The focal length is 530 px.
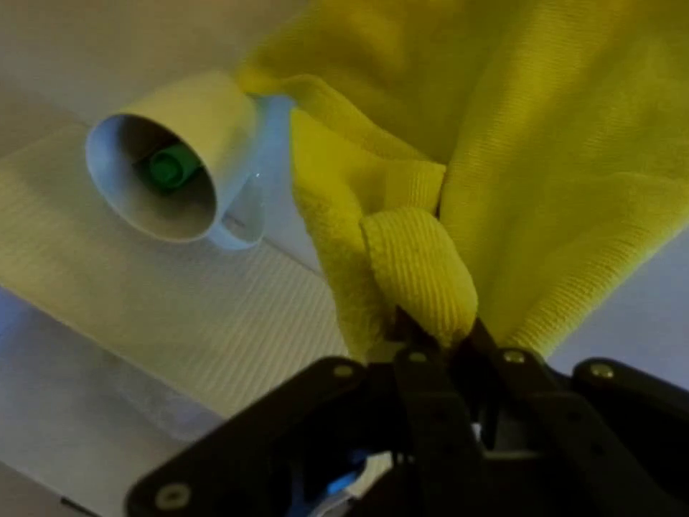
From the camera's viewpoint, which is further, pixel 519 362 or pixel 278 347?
pixel 278 347

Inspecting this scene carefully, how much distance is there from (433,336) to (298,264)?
30.4cm

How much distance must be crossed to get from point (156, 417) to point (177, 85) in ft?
1.295

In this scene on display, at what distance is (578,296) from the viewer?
0.165 metres

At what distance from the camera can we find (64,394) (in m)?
0.549

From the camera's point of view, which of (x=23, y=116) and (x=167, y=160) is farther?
(x=23, y=116)

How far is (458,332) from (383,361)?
25 mm

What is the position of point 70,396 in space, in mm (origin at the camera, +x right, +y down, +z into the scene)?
(-288, 145, 551)

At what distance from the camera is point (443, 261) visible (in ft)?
0.504

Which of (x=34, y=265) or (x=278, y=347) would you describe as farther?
(x=278, y=347)

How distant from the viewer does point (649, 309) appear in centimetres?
37.3

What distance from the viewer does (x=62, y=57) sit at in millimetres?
388

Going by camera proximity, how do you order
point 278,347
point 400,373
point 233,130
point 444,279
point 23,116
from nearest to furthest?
point 400,373
point 444,279
point 233,130
point 278,347
point 23,116

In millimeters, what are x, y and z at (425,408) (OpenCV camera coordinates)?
(15, 28, 100)

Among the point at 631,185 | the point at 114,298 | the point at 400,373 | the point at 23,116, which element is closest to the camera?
the point at 400,373

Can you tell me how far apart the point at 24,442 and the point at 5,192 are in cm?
29.0

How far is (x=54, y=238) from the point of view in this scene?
0.335 meters

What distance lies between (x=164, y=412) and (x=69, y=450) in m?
0.094

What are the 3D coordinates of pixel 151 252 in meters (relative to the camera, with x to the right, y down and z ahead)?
(-0.135, -0.004, 0.368)

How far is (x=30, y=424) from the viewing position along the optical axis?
20.32 inches

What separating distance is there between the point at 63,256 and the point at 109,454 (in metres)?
0.298

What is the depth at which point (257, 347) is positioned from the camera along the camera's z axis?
362 mm

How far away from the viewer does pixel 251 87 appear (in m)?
0.325
